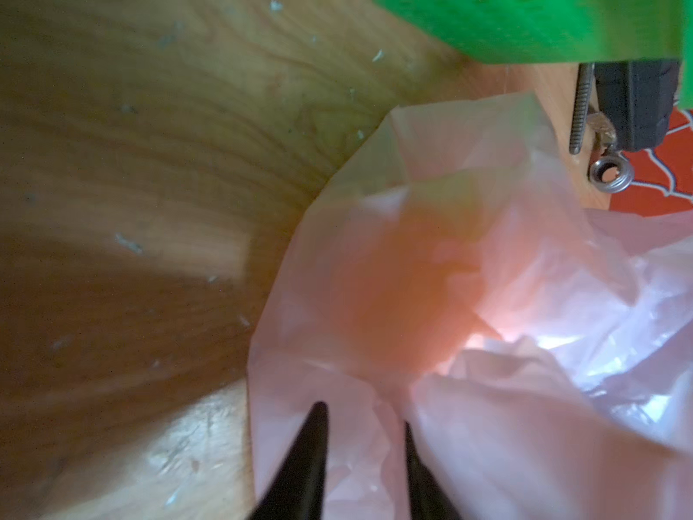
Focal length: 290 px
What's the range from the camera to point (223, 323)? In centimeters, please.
I'd say 9.8 cm.
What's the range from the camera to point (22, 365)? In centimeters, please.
I'd say 7.1 cm.
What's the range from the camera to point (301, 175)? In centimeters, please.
I'd say 10.6 cm.
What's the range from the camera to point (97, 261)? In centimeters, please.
I'd say 7.6 cm.
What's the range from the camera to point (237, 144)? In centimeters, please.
I'd say 9.1 cm.
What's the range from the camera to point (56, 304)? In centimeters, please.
I'd say 7.2 cm.
